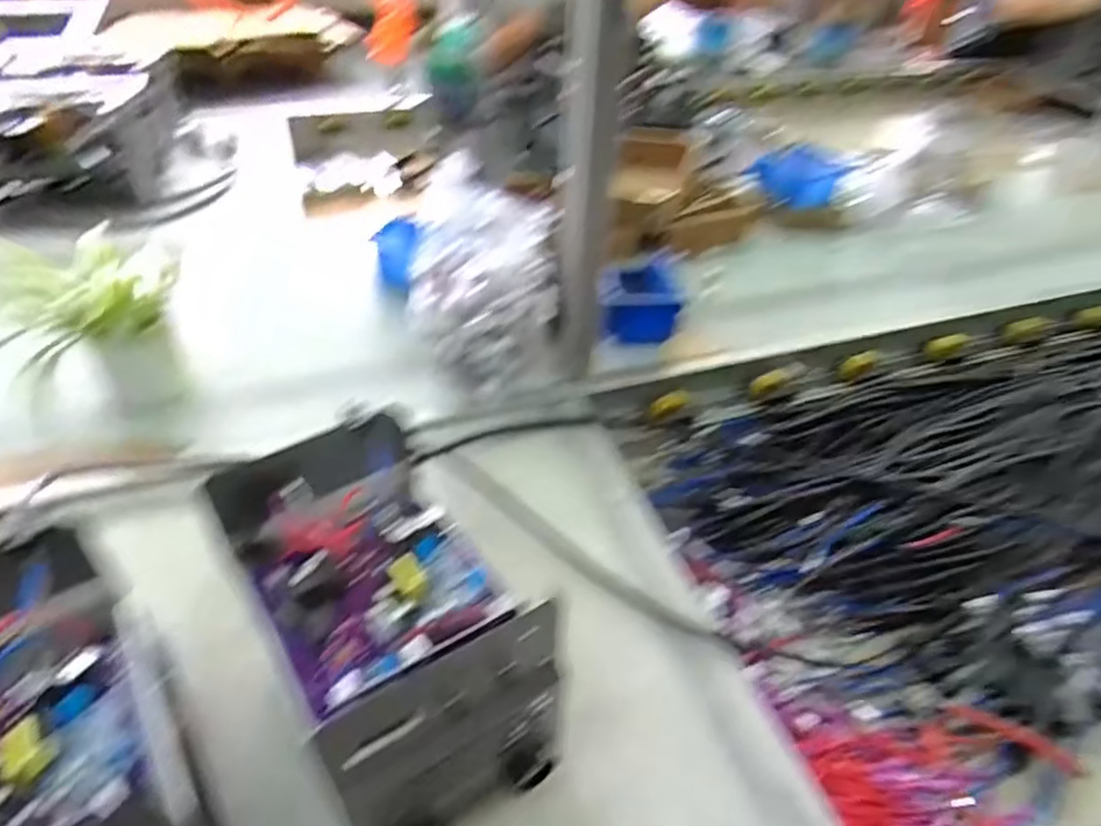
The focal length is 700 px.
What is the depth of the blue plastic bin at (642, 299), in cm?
88.1
